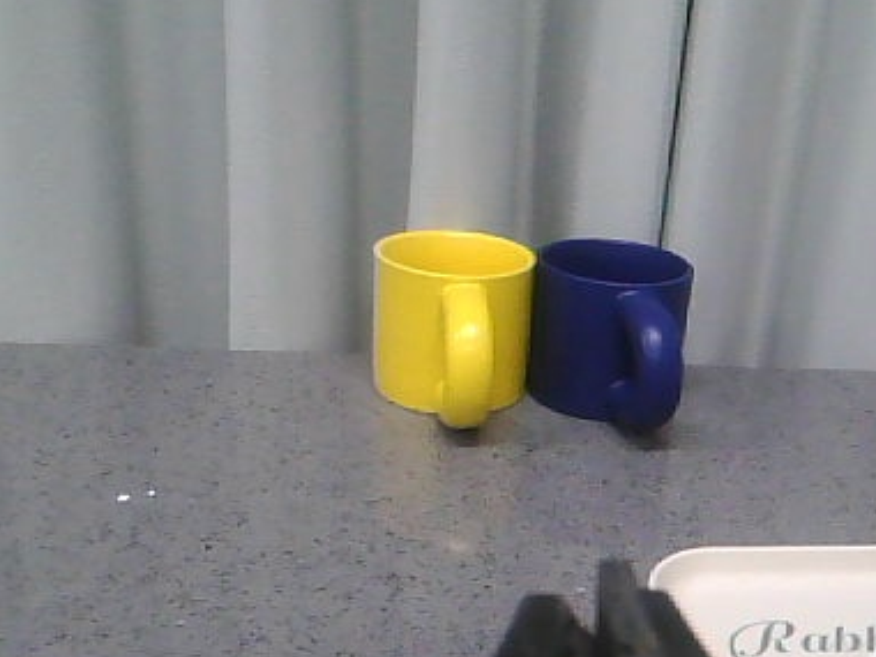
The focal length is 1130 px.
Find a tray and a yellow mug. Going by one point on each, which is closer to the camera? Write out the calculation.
Tray: pixel (789, 621), depth ≈ 45.7 cm
Yellow mug: pixel (452, 289), depth ≈ 57.6 cm
Depths: 45.7 < 57.6
Closer: tray
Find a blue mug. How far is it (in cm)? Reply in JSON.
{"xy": [612, 300], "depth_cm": 59.0}
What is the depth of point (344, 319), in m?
0.686
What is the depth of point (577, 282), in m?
0.596
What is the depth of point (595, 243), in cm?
67.3
